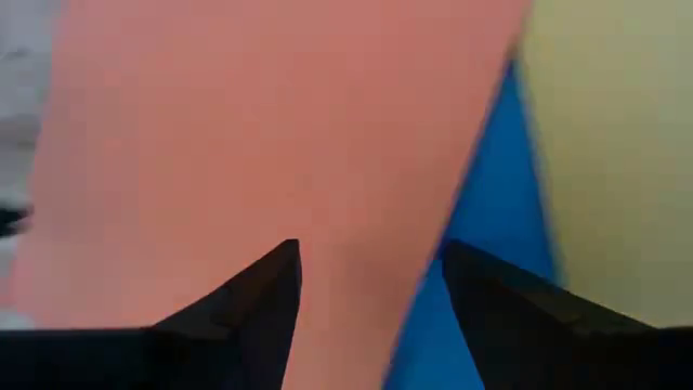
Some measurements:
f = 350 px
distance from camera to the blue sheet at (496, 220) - 11.0 centimetres
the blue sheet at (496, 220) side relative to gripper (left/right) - Right
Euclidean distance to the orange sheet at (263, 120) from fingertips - 7.7 centimetres
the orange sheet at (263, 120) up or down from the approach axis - Up
